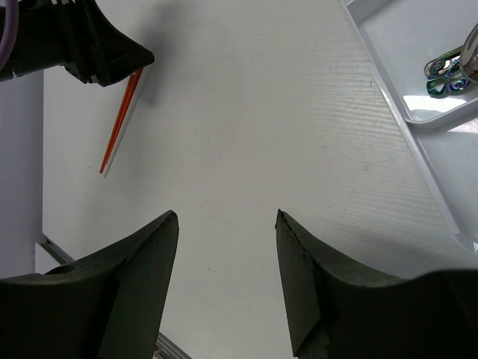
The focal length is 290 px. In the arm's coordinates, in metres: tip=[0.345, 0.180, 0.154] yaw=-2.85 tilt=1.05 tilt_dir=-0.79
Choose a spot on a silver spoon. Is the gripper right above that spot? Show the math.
Silver spoon: at (467, 63)
Spot straight below the gripper: (333, 201)
Error right in the picture ≈ 0.093 m
Error up in the picture ≈ 0.085 m
Picture right, in the arm's axes = (cos(yaw), sin(yaw)) = (cos(-2.85), sin(-2.85)) = (-0.958, -0.287)
Picture up, in the arm's axes = (-sin(yaw), cos(yaw)) = (0.287, -0.958)
Move = error right × picture right + error up × picture up = 0.093 × (-0.958, -0.287) + 0.085 × (0.287, -0.958) = (-0.065, -0.108) m
Goal = tip + move = (0.345, 0.180) + (-0.065, -0.108) = (0.280, 0.072) m
Distance to move = √((-0.065)² + (-0.108)²) = 0.126 m
Lined up (within 0.02 m)? 0.126 ≥ 0.02, so no
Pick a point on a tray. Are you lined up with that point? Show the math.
Tray: at (404, 34)
Spot straight below the gripper: (333, 201)
Error right in the picture ≈ 0.056 m
Error up in the picture ≈ 0.127 m
Picture right, in the arm's axes = (cos(yaw), sin(yaw)) = (cos(-2.85), sin(-2.85)) = (-0.958, -0.287)
Picture up, in the arm's axes = (-sin(yaw), cos(yaw)) = (0.287, -0.958)
Move = error right × picture right + error up × picture up = 0.056 × (-0.958, -0.287) + 0.127 × (0.287, -0.958) = (-0.017, -0.138) m
Goal = tip + move = (0.345, 0.180) + (-0.017, -0.138) = (0.328, 0.042) m
Distance to move = √((-0.017)² + (-0.138)²) = 0.139 m
Lined up (within 0.02 m)? 0.139 ≥ 0.02, so no
